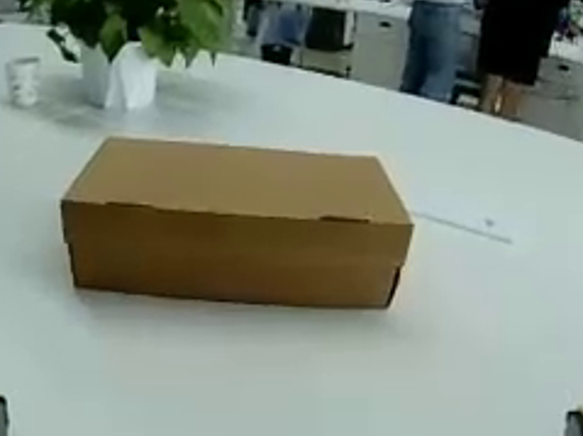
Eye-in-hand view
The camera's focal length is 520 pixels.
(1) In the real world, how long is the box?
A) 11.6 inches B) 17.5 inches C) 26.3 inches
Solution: A) 11.6 inches
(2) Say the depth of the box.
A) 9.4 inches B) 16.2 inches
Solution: B) 16.2 inches
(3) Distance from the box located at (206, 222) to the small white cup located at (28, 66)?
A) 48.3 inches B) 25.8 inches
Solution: B) 25.8 inches
